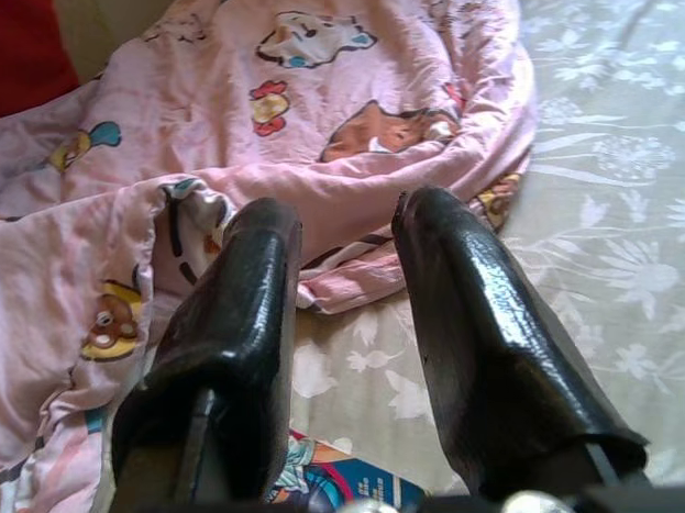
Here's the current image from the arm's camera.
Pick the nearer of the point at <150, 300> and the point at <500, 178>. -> Looks like the point at <150, 300>.
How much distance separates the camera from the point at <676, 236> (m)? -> 0.432 meters from the camera.
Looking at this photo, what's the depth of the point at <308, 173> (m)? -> The point at <308, 173> sits about 0.425 meters away.
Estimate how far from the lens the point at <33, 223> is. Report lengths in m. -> Depth: 0.399 meters.
